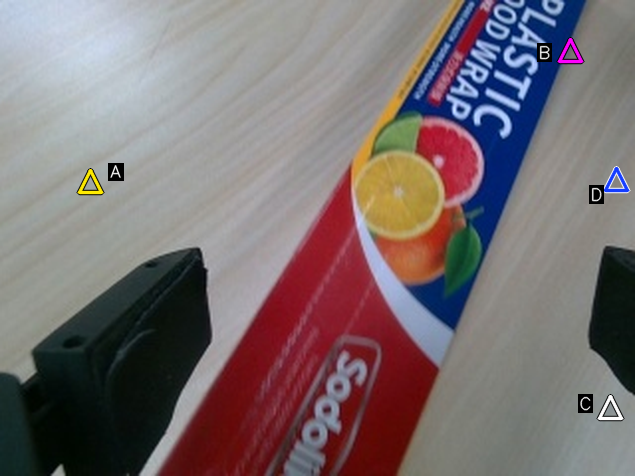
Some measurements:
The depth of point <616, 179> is 19.9 cm.
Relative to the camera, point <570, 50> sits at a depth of 23.3 cm.
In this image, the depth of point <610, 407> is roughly 15.8 cm.
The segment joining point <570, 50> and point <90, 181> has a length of 25.9 cm.
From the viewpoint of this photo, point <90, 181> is 19.5 cm away.
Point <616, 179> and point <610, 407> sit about 11.0 cm from each other.
